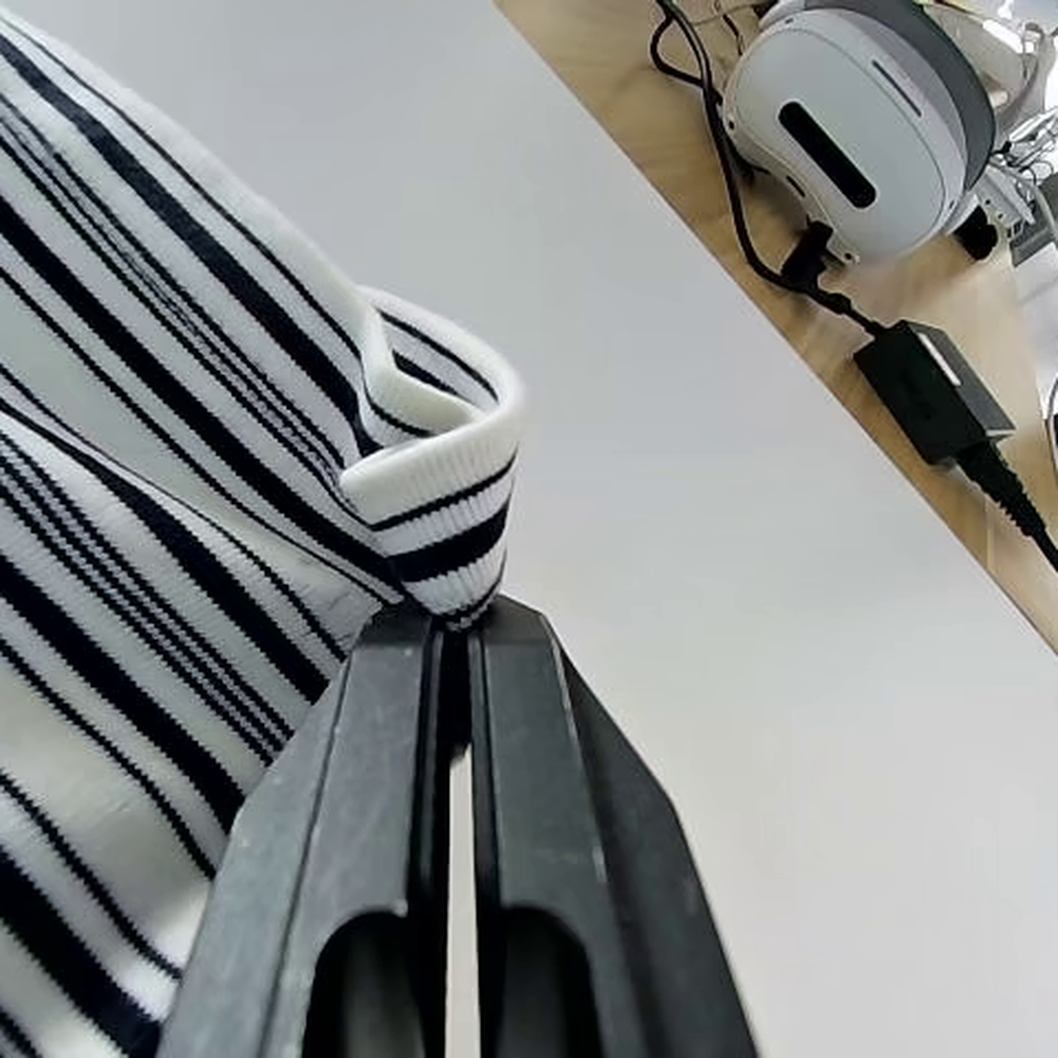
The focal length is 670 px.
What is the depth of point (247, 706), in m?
0.093
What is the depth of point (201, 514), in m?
0.099
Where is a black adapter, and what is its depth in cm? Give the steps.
Position in the image: (915, 369)
Edges: (887, 328), (972, 446)
Size in pixels = sqrt((972 - 887)^2 + (446 - 328)^2) = 145 px
Physical size ≈ 7.9 cm
Depth = focal length * physical size / size in pixels = 670 * 7.9 / 145 = 36.5 cm
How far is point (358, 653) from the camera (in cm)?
8.1
